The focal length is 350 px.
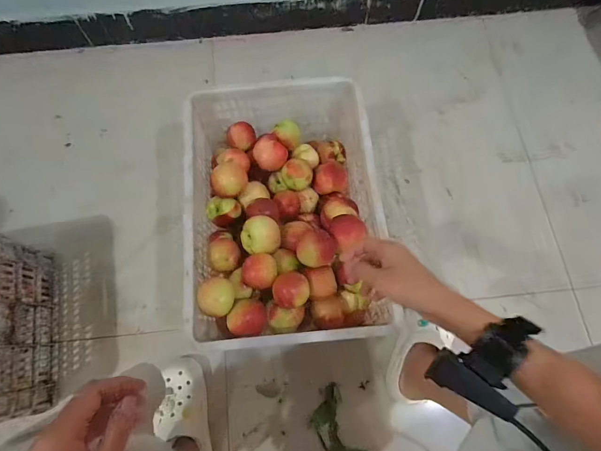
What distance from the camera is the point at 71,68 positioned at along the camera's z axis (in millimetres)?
945

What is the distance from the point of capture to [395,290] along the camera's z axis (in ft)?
1.23

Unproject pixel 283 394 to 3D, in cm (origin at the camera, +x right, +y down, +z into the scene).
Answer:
(-3.7, 36.3, 74.3)

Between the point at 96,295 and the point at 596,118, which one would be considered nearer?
the point at 96,295

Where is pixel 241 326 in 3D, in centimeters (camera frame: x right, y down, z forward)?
(-9.4, 16.1, 54.6)

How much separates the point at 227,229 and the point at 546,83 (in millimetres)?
961

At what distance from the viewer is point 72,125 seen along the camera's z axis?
0.92 m

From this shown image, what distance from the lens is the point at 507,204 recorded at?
0.88 meters

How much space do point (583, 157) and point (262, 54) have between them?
2.951 ft

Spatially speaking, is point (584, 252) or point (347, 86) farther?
point (584, 252)

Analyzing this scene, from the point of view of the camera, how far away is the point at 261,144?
0.69 meters

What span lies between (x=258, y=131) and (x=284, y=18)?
42.7 centimetres

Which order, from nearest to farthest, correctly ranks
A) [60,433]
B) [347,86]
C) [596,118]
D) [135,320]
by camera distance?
[60,433] → [347,86] → [135,320] → [596,118]

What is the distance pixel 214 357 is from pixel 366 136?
550 mm

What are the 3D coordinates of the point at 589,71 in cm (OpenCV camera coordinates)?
(78.2, -41.8, 96.2)

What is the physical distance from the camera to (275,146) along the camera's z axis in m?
0.69

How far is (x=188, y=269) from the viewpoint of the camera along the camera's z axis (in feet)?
1.80

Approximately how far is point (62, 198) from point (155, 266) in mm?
306

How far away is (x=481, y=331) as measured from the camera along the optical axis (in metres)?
0.32

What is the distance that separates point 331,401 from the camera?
29.12 inches

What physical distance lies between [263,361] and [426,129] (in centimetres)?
70.7

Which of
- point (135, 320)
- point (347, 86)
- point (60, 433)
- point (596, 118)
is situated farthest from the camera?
point (596, 118)

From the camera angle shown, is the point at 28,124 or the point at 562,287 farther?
the point at 28,124
